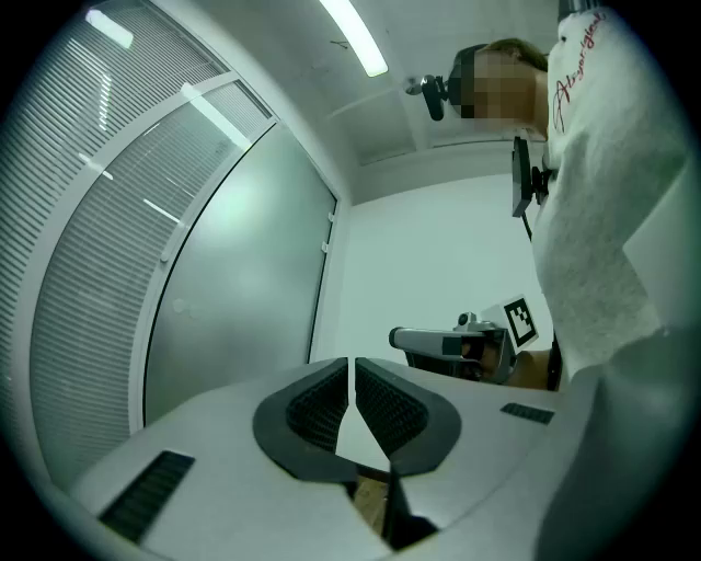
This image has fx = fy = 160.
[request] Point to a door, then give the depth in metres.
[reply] (236, 295), 0.7 metres
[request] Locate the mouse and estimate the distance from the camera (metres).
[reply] mouse not found
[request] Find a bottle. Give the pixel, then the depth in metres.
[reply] no bottle visible
